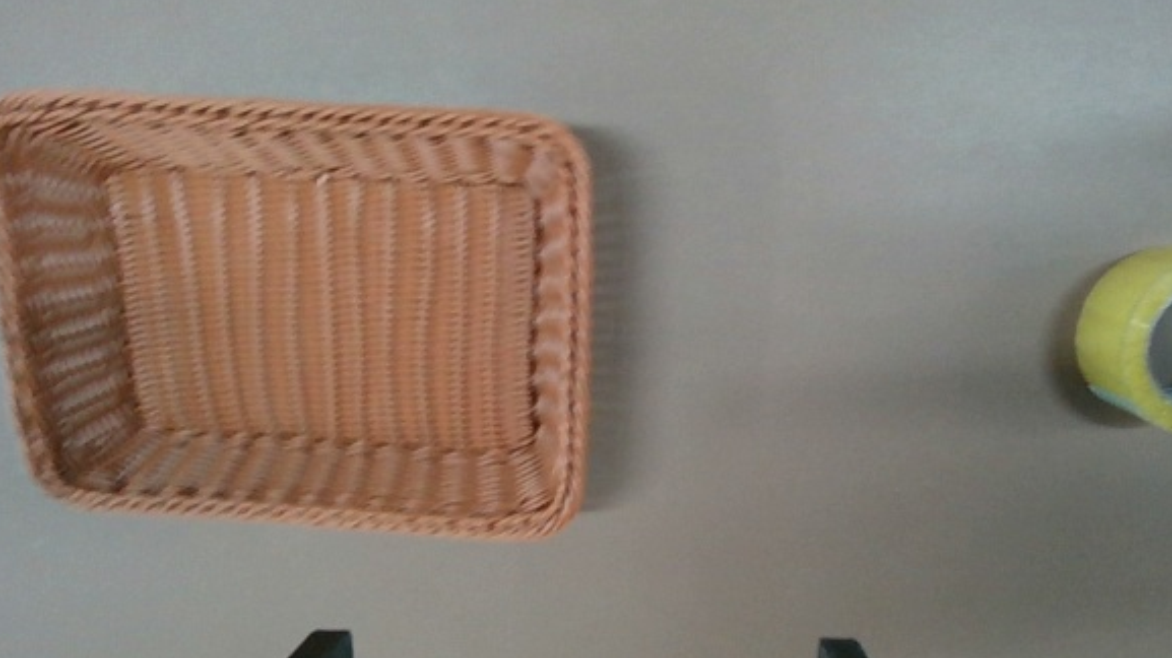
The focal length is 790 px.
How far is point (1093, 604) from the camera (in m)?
0.541
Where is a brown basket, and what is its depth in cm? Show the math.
Pixel: (279, 311)
Edges: (273, 517), (295, 104)
Apparent span = sqrt((295 - 273)^2 + (517 - 104)^2) = 414 px
Real span: about 24.3 cm
Distance = focal length * real span / apparent span = 790 * 24.3 / 414 = 46.4 cm
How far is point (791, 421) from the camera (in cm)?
51.8
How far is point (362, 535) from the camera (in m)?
0.546
